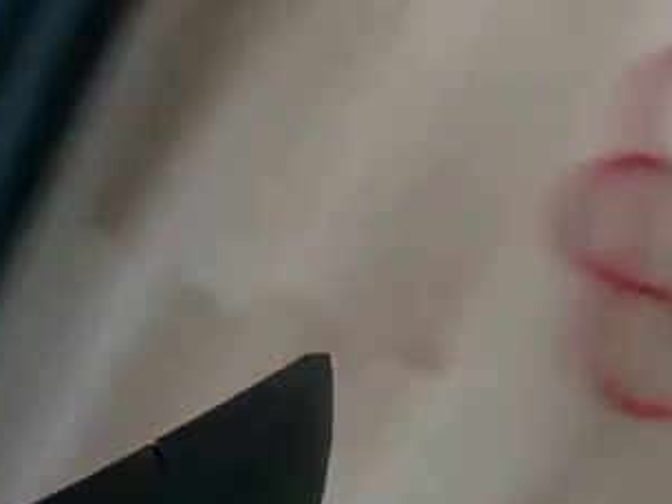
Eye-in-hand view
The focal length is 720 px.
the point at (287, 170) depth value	17.0 cm
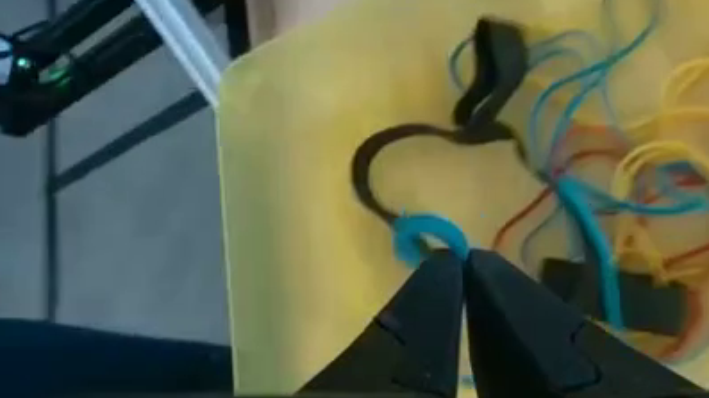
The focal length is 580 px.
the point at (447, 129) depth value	30.9 cm
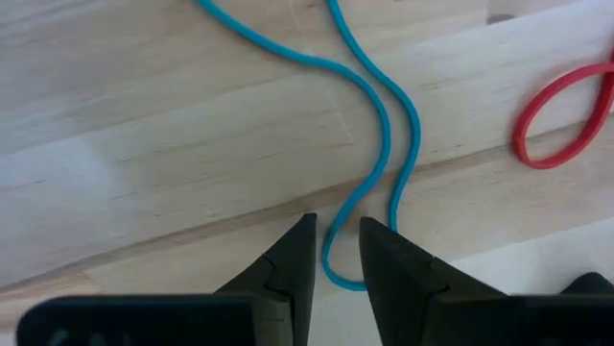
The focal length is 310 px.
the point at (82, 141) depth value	8.2 cm
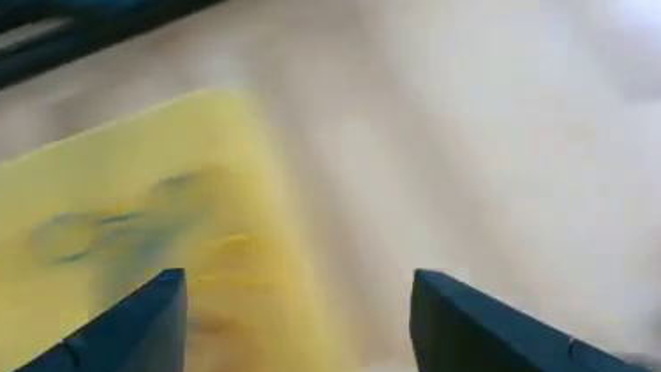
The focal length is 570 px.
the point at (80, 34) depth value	40.9 cm
